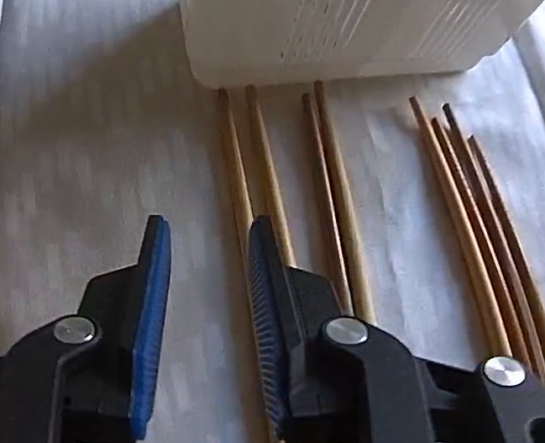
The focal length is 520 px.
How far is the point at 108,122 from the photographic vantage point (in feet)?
0.586

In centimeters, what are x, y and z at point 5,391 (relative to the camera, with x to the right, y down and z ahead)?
(-3.8, 2.7, 6.7)

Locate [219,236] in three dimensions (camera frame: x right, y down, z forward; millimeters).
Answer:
(-18, 5, 176)

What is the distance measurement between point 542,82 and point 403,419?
0.707 ft

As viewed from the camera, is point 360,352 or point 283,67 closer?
point 360,352

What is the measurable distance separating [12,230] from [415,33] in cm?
15.7

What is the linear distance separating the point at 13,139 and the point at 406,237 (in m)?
0.149

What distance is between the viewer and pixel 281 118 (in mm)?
192

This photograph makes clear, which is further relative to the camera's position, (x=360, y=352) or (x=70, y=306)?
(x=70, y=306)

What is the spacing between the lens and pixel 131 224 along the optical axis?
171 mm

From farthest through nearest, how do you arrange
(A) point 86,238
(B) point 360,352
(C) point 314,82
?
1. (C) point 314,82
2. (A) point 86,238
3. (B) point 360,352

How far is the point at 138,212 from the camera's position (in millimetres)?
172

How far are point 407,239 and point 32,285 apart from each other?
0.133m

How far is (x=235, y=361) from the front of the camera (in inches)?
6.54

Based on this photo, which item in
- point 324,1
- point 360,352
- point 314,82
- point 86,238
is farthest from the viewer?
point 314,82

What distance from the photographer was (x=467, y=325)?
184 mm

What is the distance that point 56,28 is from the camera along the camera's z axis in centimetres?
18.4

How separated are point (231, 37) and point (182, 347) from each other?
101 mm

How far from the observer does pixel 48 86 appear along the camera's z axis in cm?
17.7

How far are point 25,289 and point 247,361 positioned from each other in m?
0.076

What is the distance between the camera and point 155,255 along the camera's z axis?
10.7 centimetres

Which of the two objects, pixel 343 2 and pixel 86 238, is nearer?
pixel 343 2

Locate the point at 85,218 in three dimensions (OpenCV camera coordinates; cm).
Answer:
(-6.3, 0.0, 16.8)
